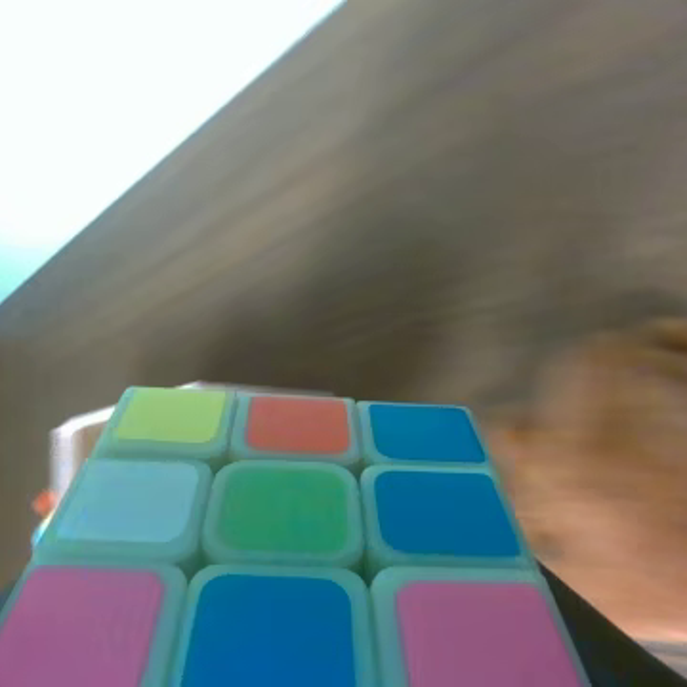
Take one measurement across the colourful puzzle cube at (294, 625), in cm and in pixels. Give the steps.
Actual span ≈ 1.9 cm
Edges: (184, 625), (371, 625)
Span in pixels = 371 - 184 = 187 px
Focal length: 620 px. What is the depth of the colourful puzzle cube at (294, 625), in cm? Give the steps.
Distance = focal length · actual span / span in pixels = 620 · 1.9 / 187 = 6.3 cm
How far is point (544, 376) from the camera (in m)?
0.282
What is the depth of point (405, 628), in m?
0.064
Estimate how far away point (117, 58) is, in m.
0.485
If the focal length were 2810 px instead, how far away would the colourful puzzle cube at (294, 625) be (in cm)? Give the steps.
Distance = focal length · actual span / span in pixels = 2810 · 1.9 / 187 = 28.6 cm
